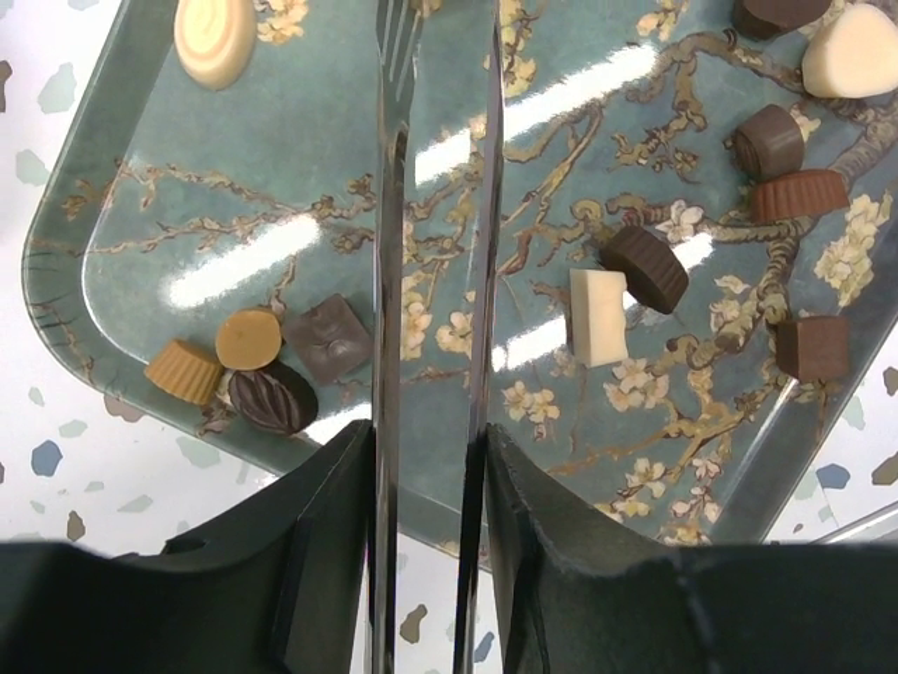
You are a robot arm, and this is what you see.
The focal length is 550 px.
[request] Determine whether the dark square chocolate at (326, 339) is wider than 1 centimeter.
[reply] yep
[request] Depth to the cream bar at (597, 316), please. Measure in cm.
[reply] 20 centimeters.
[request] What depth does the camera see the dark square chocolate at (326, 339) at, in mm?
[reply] Somewhere near 201 millimeters.
